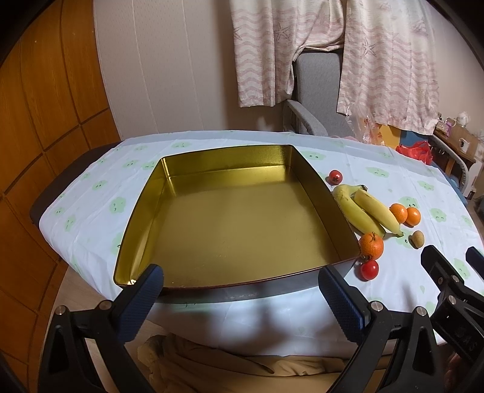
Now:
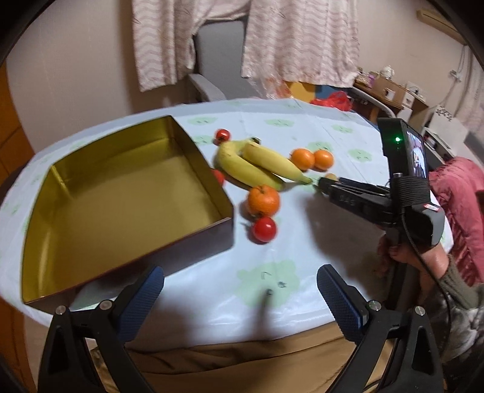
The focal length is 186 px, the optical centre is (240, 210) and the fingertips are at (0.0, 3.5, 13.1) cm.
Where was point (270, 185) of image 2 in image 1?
[377, 233]
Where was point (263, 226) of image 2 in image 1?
[370, 267]
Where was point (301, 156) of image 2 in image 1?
[398, 211]
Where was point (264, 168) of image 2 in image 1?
[374, 217]
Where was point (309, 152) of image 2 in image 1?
[404, 208]
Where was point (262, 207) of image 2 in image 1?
[371, 251]
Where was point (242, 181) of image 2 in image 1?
[355, 226]
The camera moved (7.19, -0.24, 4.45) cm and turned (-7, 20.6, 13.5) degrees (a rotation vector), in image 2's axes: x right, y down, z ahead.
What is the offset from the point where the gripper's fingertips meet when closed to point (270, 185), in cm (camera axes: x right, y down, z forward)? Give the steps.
Match in image 1: (377, 233)
Lens distortion: too large to triangulate
Depth by eye: about 23.3 cm
Right of the camera: about 3.9 cm
Down from the camera: about -3.2 cm
From the fingertips = (right, down, depth) - fingertips = (3.9, -3.2, 23.3) - (0.0, 3.5, 13.1) = (3.9, -6.7, 10.2) cm
Between the fingers? no
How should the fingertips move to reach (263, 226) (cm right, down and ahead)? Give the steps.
Match in image 1: (370, 267)
Lens distortion: too large to triangulate
Depth by eye: about 18.6 cm
Right of the camera = (x - centre x) * depth / focal length = (263 - 240) * 18.6 / 186 = 2.3 cm
Down from the camera = (y - centre y) * depth / focal length = (226 - 210) * 18.6 / 186 = 1.6 cm
From the fingertips = (right, down, depth) - fingertips = (2.3, 1.6, 18.6) - (0.0, 3.5, 13.1) = (2.3, -1.9, 5.5) cm
Between the fingers? no
